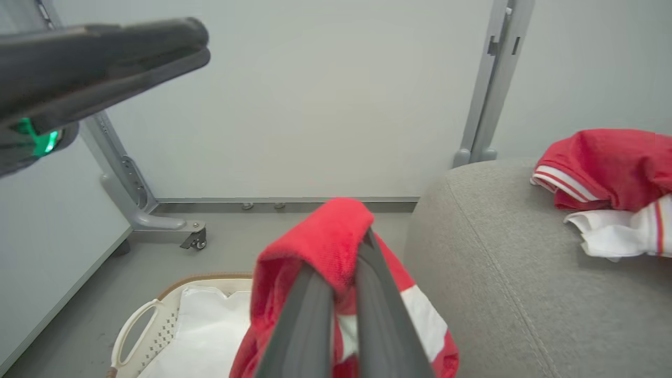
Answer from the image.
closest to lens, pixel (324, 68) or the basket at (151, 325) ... The basket at (151, 325).
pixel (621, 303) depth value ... 20 cm.
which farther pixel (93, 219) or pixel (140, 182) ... Pixel (140, 182).
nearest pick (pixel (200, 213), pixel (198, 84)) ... Pixel (198, 84).
